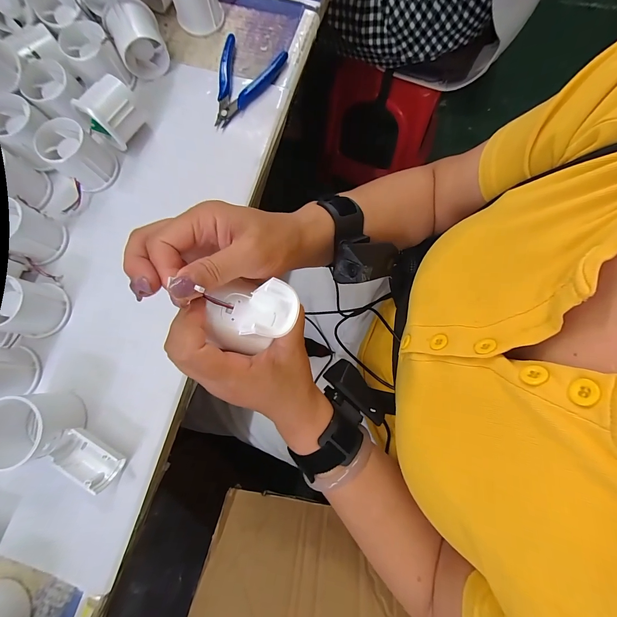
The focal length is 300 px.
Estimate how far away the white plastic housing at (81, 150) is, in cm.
32.5
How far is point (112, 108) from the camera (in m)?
0.307
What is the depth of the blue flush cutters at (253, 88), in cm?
35.8
